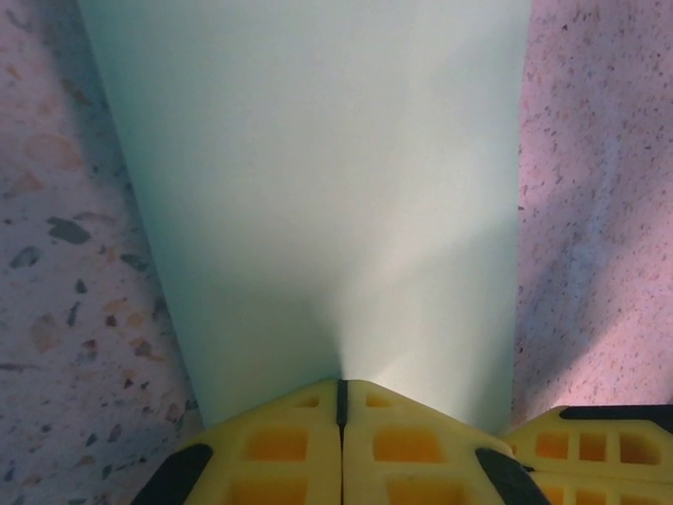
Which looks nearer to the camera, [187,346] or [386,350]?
[187,346]

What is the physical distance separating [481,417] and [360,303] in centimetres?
7.9

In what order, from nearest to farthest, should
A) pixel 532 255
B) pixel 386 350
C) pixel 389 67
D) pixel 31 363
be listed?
pixel 31 363, pixel 389 67, pixel 386 350, pixel 532 255

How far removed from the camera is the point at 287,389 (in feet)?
0.277

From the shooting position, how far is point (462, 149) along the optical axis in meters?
0.095

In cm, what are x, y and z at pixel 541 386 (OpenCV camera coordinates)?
(8.1, 5.3, 16.1)

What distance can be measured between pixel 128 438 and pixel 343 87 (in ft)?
0.231

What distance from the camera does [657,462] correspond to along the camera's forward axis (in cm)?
11.4

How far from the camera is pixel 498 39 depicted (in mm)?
94

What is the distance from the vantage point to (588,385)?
0.194 metres

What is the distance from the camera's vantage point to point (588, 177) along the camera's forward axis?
0.137 meters

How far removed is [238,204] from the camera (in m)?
0.067

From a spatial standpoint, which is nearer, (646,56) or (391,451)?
(391,451)

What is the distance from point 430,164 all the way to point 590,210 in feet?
0.292

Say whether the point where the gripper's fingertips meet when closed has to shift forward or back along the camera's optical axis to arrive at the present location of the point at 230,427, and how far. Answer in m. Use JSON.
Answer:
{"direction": "back", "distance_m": 0.025}

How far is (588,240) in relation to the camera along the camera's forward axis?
0.151 meters

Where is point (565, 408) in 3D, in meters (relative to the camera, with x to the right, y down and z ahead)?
(0.080, 0.054, 0.141)

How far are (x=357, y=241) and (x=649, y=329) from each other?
0.230 m

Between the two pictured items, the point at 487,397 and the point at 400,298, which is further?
the point at 487,397

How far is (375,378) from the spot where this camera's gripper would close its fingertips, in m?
0.011

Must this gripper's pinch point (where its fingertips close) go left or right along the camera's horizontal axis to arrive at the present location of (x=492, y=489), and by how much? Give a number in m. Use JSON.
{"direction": "right", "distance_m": 0.019}

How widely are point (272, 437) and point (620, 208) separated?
0.526 feet

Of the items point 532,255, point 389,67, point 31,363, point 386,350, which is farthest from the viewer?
point 532,255

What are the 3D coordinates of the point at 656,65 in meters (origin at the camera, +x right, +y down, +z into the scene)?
(0.114, -0.066, 0.145)

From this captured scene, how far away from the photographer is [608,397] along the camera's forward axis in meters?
0.218

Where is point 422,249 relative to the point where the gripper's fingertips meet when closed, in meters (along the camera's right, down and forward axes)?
(0.019, -0.035, 0.003)

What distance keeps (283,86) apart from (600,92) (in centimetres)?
11.2
